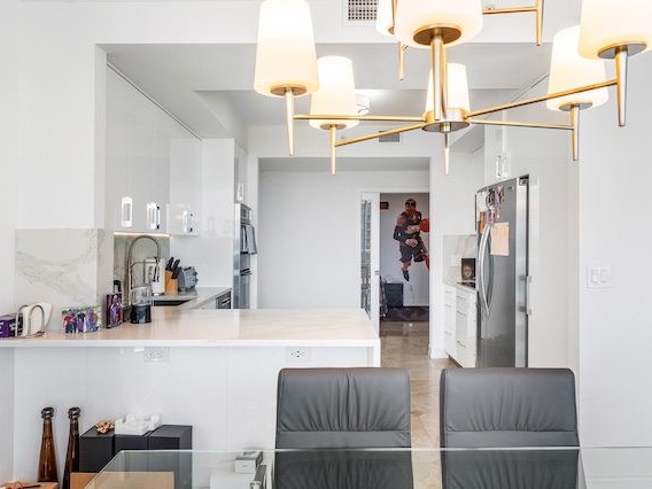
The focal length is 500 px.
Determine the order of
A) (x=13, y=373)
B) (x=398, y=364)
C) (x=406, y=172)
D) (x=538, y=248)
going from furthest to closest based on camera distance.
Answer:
(x=406, y=172) → (x=398, y=364) → (x=538, y=248) → (x=13, y=373)

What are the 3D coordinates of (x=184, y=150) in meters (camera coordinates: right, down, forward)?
(-1.24, -0.82, 4.42)

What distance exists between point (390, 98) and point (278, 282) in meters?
3.24

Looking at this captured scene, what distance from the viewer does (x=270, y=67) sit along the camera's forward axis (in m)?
1.25

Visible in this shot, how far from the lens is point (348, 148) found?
5.70 meters

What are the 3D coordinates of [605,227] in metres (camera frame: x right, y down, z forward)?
(1.48, -0.09, 2.62)

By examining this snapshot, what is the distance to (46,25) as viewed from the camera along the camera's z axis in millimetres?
2611

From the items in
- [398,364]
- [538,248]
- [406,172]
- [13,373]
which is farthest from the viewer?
[406,172]

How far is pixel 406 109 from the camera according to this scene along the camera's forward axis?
5124 mm

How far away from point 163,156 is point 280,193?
3132 mm

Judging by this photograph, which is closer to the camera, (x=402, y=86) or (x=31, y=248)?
(x=31, y=248)

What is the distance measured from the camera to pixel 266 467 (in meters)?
1.52

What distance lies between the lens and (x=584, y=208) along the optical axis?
103 inches

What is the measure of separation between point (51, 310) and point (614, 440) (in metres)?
3.00

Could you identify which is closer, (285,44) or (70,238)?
(285,44)

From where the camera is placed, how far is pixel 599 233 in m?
2.61

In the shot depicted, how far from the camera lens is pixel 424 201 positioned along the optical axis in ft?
34.4

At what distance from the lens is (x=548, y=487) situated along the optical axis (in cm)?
145

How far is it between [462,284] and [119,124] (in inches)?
141

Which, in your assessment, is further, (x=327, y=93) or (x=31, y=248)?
(x=31, y=248)

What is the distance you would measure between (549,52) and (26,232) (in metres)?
2.87

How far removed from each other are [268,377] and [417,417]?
5.63ft

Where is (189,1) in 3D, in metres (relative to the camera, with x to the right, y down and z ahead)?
(-0.70, -1.25, 2.59)
